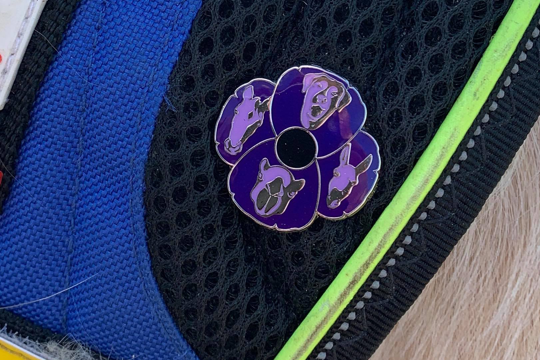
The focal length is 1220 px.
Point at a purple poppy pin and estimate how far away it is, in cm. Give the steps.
Position in the image: (297, 148)
Endpoints: (243, 85), (353, 214)
Size in the image = sqrt((353 - 243)^2 + (214 - 85)^2) = 170 px
True size ≈ 2.9 cm
Depth = focal length * true size / size in the image = 1220 * 2.9 / 170 = 20.8 cm
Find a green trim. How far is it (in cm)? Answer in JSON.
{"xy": [467, 93], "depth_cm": 20.7}
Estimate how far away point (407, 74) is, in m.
0.207
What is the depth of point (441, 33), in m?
0.206
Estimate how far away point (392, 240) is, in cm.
20.8
